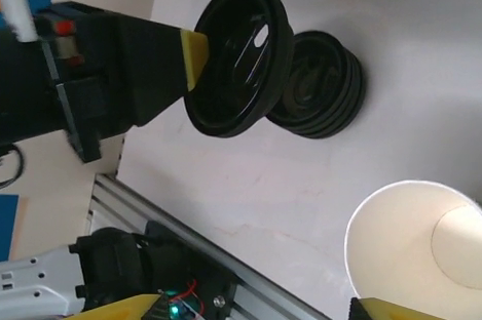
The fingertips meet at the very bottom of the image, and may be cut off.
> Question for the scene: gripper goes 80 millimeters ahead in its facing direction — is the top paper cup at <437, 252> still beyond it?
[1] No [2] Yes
[2]
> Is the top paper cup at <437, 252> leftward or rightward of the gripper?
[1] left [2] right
[2]
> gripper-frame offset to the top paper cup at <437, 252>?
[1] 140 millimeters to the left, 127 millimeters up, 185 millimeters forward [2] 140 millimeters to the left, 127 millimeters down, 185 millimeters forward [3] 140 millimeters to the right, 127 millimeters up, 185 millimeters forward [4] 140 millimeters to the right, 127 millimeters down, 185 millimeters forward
[4]
